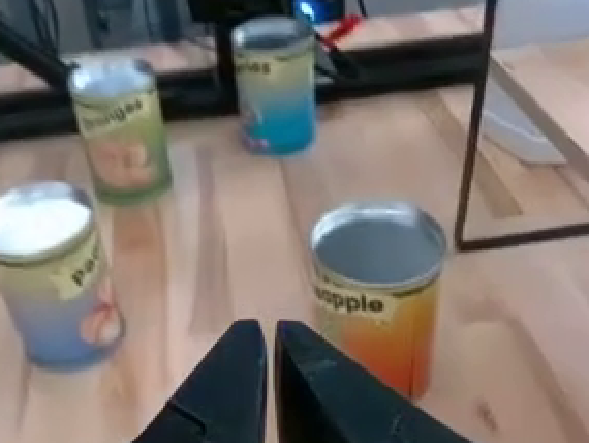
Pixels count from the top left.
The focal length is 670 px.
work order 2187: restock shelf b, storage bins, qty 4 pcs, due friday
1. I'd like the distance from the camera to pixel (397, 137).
61cm.
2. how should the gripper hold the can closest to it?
gently around the sides, keeping it upright
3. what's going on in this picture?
a dark gripper points at several colorful labeled cans standing on a wooden surface, with a black frame and some cables behind them.
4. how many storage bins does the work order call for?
it calls for 4 pcs.
